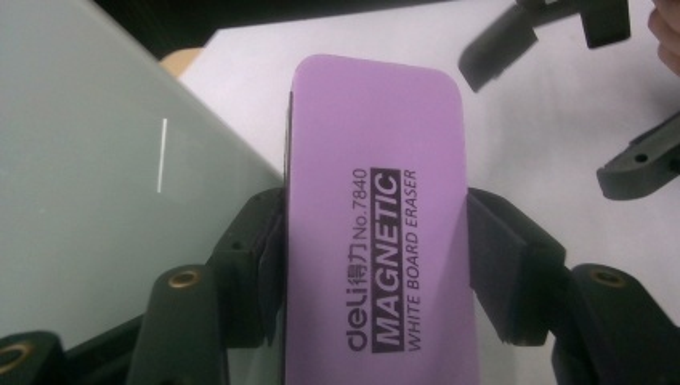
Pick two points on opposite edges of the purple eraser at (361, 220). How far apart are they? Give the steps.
Physical size ≈ 4.3 cm
Edges: (289, 220), (465, 220)
Size in pixels = 465 - 289 = 176 px
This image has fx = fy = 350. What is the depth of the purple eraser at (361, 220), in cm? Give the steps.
Depth = focal length · physical size / size in pixels = 350 · 4.3 / 176 = 8.6 cm
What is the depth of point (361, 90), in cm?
8.6
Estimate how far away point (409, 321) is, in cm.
7.9
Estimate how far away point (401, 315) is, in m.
0.079
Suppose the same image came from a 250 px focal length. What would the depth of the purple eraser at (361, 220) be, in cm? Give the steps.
Depth = focal length · physical size / size in pixels = 250 · 4.3 / 176 = 6.1 cm
